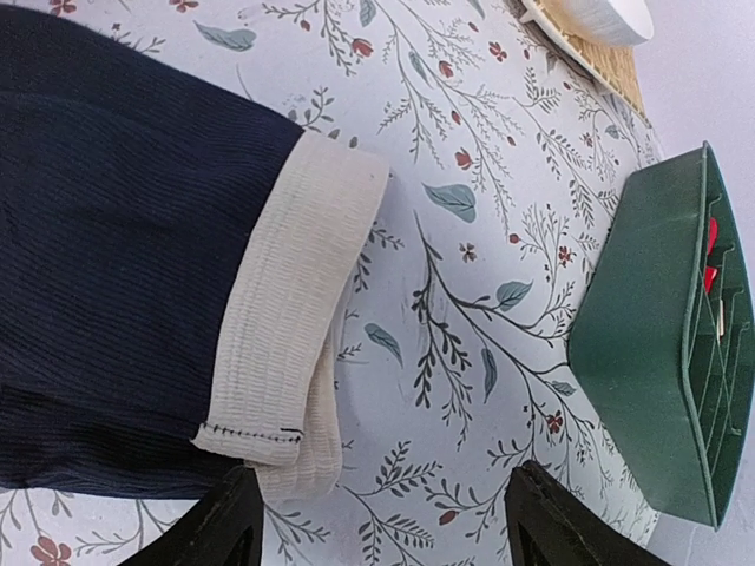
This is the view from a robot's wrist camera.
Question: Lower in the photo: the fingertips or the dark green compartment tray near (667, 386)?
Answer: The fingertips.

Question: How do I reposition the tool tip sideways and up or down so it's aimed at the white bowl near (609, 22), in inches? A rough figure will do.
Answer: Right by 7 inches and up by 6 inches.

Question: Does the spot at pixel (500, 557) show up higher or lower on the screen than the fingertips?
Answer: Lower.

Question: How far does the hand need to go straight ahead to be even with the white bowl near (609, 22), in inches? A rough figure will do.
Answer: 8 inches.

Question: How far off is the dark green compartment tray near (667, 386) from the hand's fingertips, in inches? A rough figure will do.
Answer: 7 inches.

